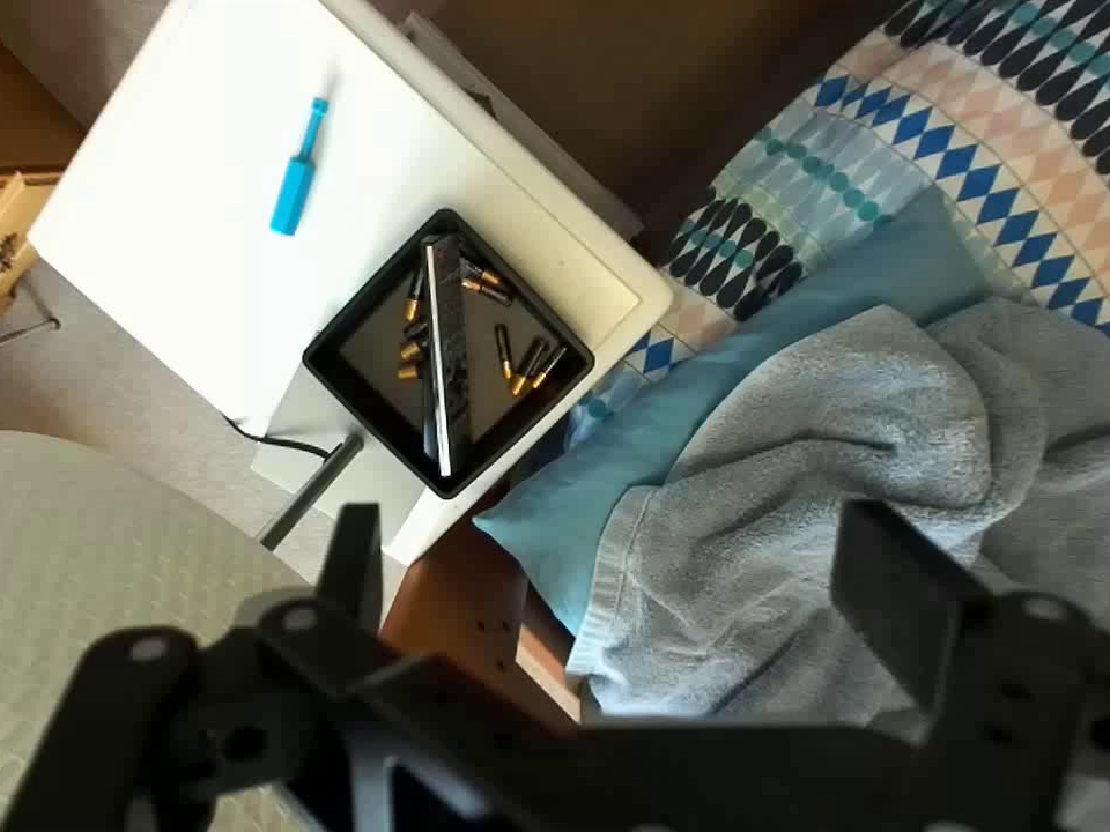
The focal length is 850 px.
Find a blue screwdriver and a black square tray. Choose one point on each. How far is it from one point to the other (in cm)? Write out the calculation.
Blue screwdriver: at (295, 190), depth: about 68.9 cm
Black square tray: at (377, 428), depth: about 69.4 cm
Offset across the image: about 20.5 cm
Depth offset = 69.4 - 68.9 = 0.5 cm
Distance = sqrt(offset across the image^2 + depth offset^2) = sqrt(20.5^2 + 0.5^2) = 20.5 cm
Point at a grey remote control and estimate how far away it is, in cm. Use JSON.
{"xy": [453, 359], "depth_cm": 66.5}
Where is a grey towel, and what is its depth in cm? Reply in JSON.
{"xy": [805, 463], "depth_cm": 63.4}
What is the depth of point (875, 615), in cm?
14.5
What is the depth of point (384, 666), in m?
0.101
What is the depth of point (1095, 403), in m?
0.665
